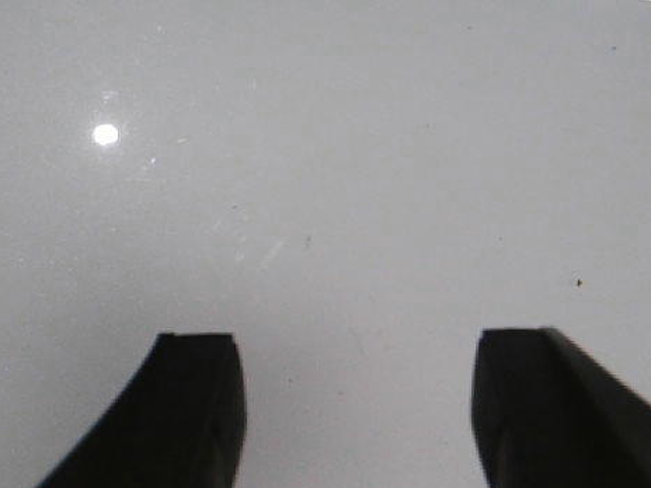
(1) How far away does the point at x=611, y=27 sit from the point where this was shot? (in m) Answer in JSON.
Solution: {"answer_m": 0.457}
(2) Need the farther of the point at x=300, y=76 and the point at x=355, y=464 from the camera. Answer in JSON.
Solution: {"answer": "point at x=300, y=76"}
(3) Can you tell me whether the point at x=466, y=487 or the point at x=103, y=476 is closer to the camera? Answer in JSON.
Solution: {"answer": "point at x=103, y=476"}
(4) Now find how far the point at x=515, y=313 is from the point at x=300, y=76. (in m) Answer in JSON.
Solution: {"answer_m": 0.187}
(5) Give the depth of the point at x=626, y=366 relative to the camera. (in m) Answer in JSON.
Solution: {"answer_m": 0.365}
